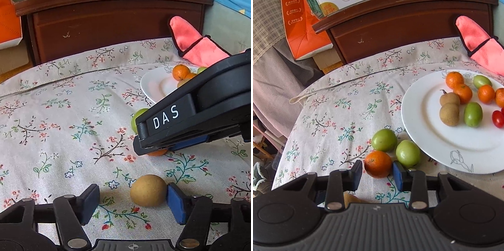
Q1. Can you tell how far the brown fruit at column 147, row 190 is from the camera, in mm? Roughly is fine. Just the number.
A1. 143

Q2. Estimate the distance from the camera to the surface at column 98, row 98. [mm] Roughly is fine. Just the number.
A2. 288

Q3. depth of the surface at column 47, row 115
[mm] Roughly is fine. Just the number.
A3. 263

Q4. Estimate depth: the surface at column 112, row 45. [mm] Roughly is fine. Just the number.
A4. 393

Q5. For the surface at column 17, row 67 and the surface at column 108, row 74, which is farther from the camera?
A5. surface at column 17, row 67

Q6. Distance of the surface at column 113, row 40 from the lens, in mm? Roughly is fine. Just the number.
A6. 407

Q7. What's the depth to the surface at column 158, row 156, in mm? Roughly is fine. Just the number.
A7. 196

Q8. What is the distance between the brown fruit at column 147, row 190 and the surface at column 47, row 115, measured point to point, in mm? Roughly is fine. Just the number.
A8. 189

